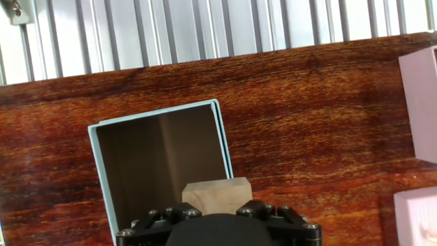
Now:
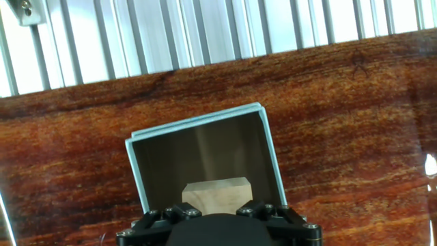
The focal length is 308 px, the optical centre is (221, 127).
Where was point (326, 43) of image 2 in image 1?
[284, 48]
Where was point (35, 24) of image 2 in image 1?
[24, 24]
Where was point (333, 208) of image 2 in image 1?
[286, 199]
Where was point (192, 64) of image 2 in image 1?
[161, 63]
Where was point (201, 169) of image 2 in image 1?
[165, 157]
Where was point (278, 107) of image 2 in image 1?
[238, 104]
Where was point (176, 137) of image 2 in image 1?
[143, 128]
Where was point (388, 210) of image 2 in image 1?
[339, 204]
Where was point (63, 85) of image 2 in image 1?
[46, 77]
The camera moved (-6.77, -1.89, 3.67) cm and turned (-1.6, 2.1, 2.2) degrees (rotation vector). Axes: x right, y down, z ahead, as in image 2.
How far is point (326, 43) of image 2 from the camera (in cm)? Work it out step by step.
In image 1: (284, 48)
Lens distortion: small
Corrected for the turn = (284, 48) rotated by (1.6, -2.1, -2.2) degrees = (270, 37)
Disparity in x = 270 - 326 = -56 px
Pixels from centre = 270 - 221 = 49 px
Depth = (focal length · move right - pixels from centre · move ahead) / disparity = (308 · (-6.77) - 49 · 3.67) / (-56) = (-2085.16 - 179.83) / (-56) = -2264.99 / (-56) = 40.4 cm
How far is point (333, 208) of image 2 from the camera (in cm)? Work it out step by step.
In image 1: (286, 199)
Lens distortion: small
Corrected for the turn = (286, 199) rotated by (1.6, -2.1, -2.2) degrees = (276, 187)
Disparity in x = 276 - 333 = -57 px
Pixels from centre = 276 - 221 = 55 px
Depth = (focal length · move right - pixels from centre · move ahead) / disparity = (308 · (-6.77) - 55 · 3.67) / (-57) = (-2085.16 - 201.85) / (-57) = -2287.01 / (-57) = 40.1 cm
